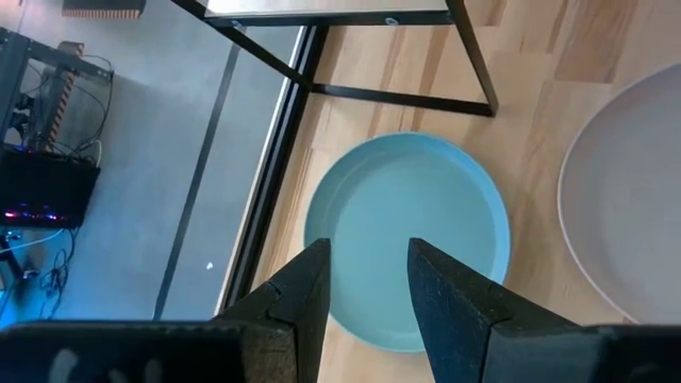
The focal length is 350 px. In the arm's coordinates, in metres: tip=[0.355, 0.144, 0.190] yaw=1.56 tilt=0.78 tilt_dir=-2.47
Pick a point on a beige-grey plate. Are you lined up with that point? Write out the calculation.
Beige-grey plate: at (620, 171)
Spot straight below the gripper: (488, 267)
Gap right in the picture ~ 0.093 m
Gap up in the picture ~ 0.064 m
Picture right, in the arm's axes = (cos(yaw), sin(yaw)) = (cos(1.56), sin(1.56)) = (0.011, 1.000)
Picture up, in the arm's axes = (-sin(yaw), cos(yaw)) = (-1.000, 0.011)
Move = gap right * picture right + gap up * picture up = 0.093 * (0.011, 1.000) + 0.064 * (-1.000, 0.011) = (-0.063, 0.094) m
Target = tip + move = (0.355, 0.144) + (-0.063, 0.094) = (0.292, 0.238) m
Distance to move = sqrt((-0.063)**2 + 0.094**2) = 0.113 m
Lined up (within 0.02 m)? 0.113 >= 0.02, so no
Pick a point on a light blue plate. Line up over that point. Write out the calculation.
Light blue plate: at (405, 189)
Spot straight below the gripper: (488, 267)
Gap right in the picture ~ -0.064 m
Gap up in the picture ~ 0.070 m
Picture right, in the arm's axes = (cos(yaw), sin(yaw)) = (cos(1.56), sin(1.56)) = (0.011, 1.000)
Picture up, in the arm's axes = (-sin(yaw), cos(yaw)) = (-1.000, 0.011)
Move = gap right * picture right + gap up * picture up = -0.064 * (0.011, 1.000) + 0.070 * (-1.000, 0.011) = (-0.071, -0.063) m
Target = tip + move = (0.355, 0.144) + (-0.071, -0.063) = (0.284, 0.081) m
Distance to move = sqrt((-0.071)**2 + (-0.063)**2) = 0.095 m
Lined up to begin with (within 0.02 m)? 0.095 >= 0.02, so no
